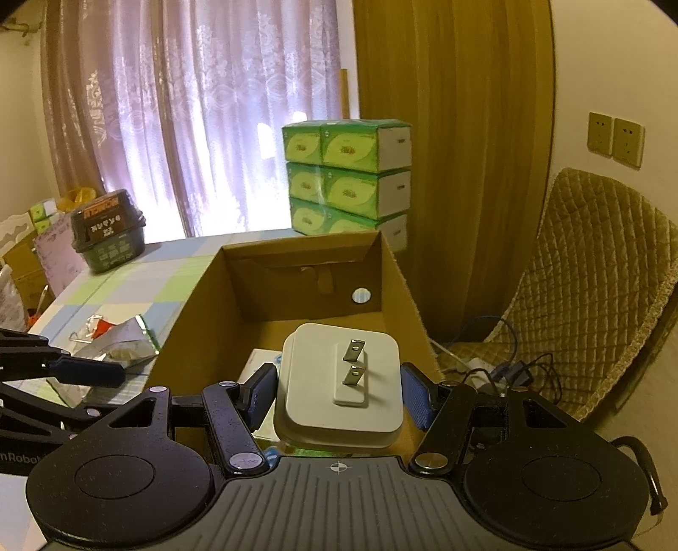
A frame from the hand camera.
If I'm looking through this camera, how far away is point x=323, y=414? It's 11.3 centimetres away.
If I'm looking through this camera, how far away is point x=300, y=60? It's 114.6 centimetres away.
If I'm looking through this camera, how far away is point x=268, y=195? It's 154.6 centimetres away.
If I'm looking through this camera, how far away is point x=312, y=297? It's 43.5 centimetres away.
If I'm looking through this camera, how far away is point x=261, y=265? It's 40.5 centimetres away.
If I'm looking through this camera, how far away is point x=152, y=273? It's 61.9 centimetres away.
